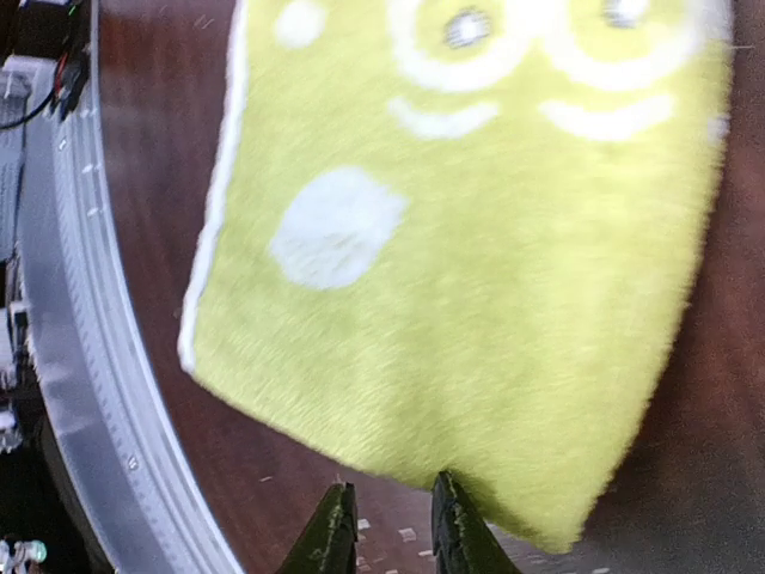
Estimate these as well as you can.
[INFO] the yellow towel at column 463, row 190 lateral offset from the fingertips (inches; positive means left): -0.6
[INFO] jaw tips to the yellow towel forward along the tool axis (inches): 1.2
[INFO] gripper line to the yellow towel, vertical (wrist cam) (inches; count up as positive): +2.8
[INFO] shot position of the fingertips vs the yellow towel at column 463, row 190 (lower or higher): lower
